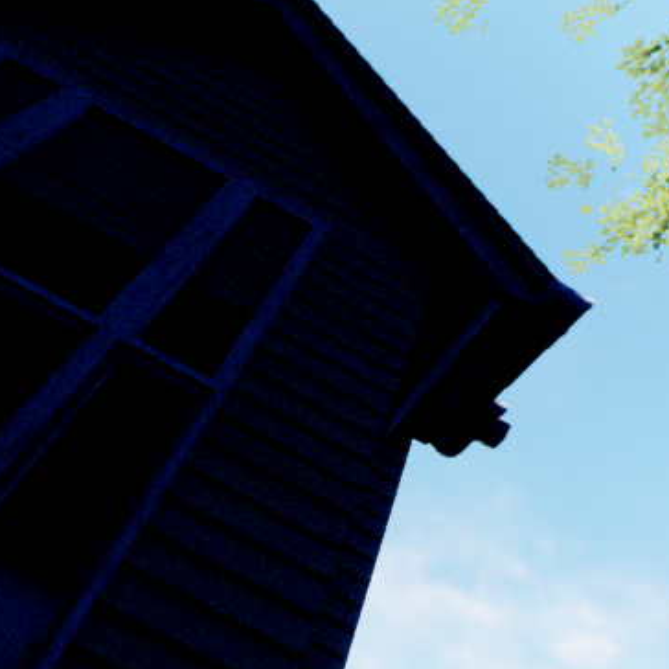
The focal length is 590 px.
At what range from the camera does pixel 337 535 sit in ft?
8.57

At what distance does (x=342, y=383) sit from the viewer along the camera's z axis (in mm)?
3222

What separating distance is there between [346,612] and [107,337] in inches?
87.4

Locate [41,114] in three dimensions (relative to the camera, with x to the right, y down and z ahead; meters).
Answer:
(-1.82, -1.34, 3.70)

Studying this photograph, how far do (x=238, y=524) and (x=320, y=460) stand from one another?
549 mm

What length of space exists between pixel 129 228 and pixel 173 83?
3.99 feet

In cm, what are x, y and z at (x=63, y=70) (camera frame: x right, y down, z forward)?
(-185, -178, 409)

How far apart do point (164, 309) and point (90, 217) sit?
6.58 meters

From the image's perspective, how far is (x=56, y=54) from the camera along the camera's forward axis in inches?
165

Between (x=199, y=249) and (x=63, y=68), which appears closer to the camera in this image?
(x=199, y=249)

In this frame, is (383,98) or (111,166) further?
(111,166)

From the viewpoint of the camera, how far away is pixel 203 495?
2495mm

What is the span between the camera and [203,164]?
4006mm

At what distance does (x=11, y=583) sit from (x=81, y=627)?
11789mm

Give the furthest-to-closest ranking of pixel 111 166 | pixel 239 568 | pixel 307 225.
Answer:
pixel 111 166 → pixel 307 225 → pixel 239 568

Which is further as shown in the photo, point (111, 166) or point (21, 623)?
point (21, 623)

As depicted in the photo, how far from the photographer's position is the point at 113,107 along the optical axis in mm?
4021

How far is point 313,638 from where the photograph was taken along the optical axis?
11.1 feet

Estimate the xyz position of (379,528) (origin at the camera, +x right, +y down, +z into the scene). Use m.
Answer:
(0.32, 1.37, 4.04)

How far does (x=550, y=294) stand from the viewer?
134 inches

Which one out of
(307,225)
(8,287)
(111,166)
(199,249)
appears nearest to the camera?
(8,287)

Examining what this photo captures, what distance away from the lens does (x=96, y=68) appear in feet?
13.9

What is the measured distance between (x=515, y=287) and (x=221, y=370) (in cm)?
177
